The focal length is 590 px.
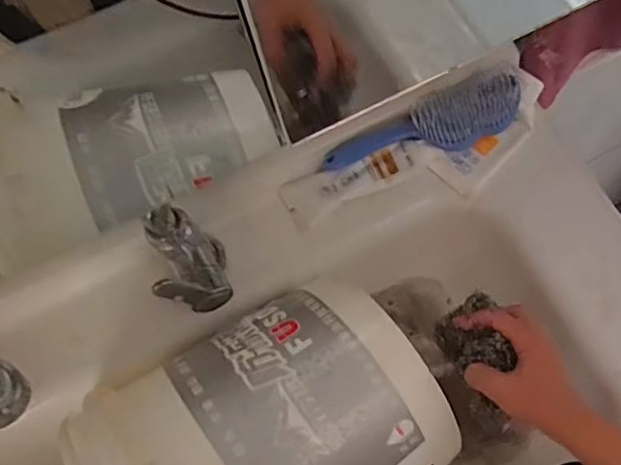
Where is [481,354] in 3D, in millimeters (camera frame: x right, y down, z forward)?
(147, 105, 473)

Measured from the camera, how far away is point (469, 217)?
2.065 ft

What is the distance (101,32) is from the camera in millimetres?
782

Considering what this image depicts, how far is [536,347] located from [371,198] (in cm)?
24.1

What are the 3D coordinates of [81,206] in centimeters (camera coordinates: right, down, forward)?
(-18.7, -1.6, 55.6)

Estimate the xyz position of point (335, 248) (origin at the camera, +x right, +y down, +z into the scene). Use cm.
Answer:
(3.1, 2.0, 62.3)

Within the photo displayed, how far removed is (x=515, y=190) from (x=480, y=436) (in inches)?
10.82

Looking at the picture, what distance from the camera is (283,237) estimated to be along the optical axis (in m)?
0.632

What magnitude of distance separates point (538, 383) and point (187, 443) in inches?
10.77

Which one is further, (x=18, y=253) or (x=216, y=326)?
(x=216, y=326)

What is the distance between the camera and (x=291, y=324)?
50.9 centimetres

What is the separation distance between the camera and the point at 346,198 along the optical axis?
0.618 meters

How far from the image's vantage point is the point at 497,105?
1.976 ft

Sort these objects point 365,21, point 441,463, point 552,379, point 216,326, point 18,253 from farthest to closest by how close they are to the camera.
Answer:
1. point 365,21
2. point 216,326
3. point 18,253
4. point 441,463
5. point 552,379

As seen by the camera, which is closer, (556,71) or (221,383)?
(221,383)

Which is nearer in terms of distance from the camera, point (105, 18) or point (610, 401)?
point (610, 401)

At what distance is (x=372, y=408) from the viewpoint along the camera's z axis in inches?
18.14

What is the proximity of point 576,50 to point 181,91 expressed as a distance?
1.383ft

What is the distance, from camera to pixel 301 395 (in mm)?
458

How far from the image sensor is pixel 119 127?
0.582 m

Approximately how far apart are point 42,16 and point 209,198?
1.030 ft

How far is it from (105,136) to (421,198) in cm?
30.0

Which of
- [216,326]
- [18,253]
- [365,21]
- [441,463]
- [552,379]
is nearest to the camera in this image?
[552,379]
